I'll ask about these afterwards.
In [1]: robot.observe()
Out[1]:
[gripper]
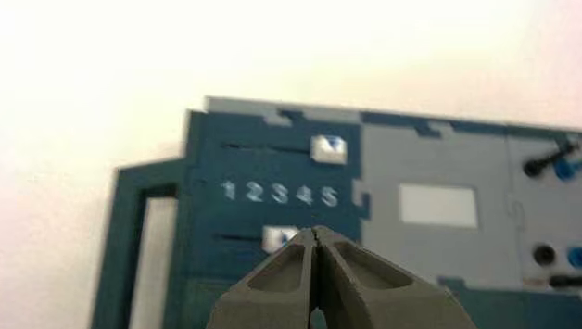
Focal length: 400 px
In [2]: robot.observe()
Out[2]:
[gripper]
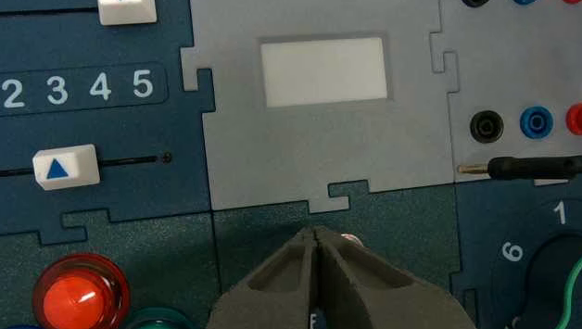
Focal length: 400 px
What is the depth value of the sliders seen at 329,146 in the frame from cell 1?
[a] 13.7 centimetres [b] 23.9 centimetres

b

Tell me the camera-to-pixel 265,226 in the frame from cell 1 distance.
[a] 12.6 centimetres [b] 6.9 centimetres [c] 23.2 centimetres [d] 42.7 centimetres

c

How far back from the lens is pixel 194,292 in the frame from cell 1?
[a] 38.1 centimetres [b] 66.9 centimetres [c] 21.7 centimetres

c

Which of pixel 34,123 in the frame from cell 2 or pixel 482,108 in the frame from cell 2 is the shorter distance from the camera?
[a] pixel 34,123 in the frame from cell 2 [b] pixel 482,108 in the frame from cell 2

a

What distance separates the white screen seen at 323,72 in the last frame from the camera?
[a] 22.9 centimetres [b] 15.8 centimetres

b

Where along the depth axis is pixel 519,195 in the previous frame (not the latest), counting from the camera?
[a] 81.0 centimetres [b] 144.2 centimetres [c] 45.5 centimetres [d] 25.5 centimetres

d

